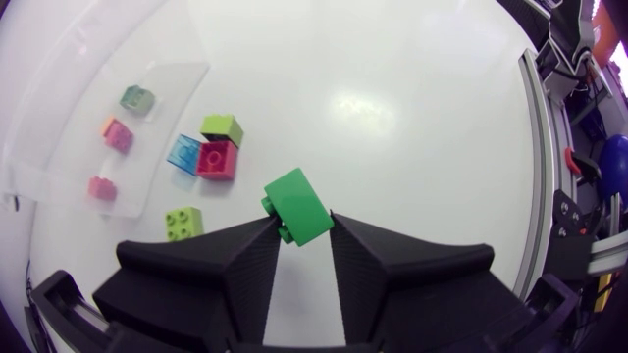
- width (the green duplo brick): 1.8 cm.
- the green duplo brick measured length: 3.0 cm.
- the green duplo brick vs the white table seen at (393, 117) nearer: The green duplo brick.
